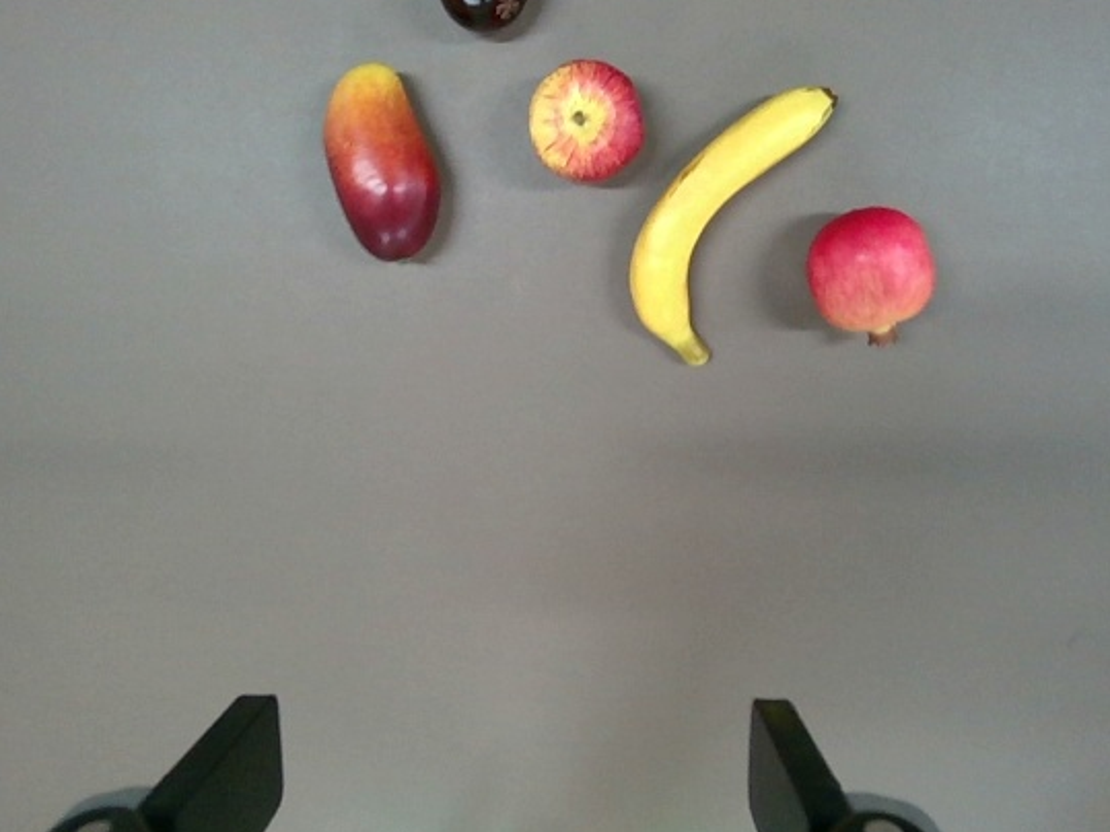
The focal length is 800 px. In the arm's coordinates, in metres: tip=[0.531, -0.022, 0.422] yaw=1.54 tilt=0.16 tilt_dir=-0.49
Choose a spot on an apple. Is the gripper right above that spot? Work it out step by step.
Apple: pixel (587, 126)
Where the gripper would land: (591, 388)
Error right in the picture ≈ 0.003 m
Error up in the picture ≈ 0.170 m
Picture right, in the arm's axes = (cos(yaw), sin(yaw)) = (cos(1.54), sin(1.54)) = (0.031, 1.000)
Picture up, in the arm's axes = (-sin(yaw), cos(yaw)) = (-1.000, 0.031)
Move = error right × picture right + error up × picture up = 0.003 × (0.031, 1.000) + 0.170 × (-1.000, 0.031) = (-0.170, 0.008) m
Goal = tip + move = (0.531, -0.022) + (-0.170, 0.008) = (0.361, -0.014) m
Length of the move = √((-0.170)² + 0.008²) = 0.170 m
Lined up (within 0.02 m)? 0.170 ≥ 0.02, so no
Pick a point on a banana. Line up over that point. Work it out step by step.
Banana: pixel (789, 120)
Where the gripper would land: (591, 388)
Error right in the picture ≈ 0.127 m
Error up in the picture ≈ 0.175 m
Picture right, in the arm's axes = (cos(yaw), sin(yaw)) = (cos(1.54), sin(1.54)) = (0.031, 1.000)
Picture up, in the arm's axes = (-sin(yaw), cos(yaw)) = (-1.000, 0.031)
Move = error right × picture right + error up × picture up = 0.127 × (0.031, 1.000) + 0.175 × (-1.000, 0.031) = (-0.171, 0.132) m
Goal = tip + move = (0.531, -0.022) + (-0.171, 0.132) = (0.360, 0.110) m
Length of the move = √((-0.171)² + 0.132²) = 0.216 m
Lined up before moving (within 0.02 m)? 0.216 ≥ 0.02, so no
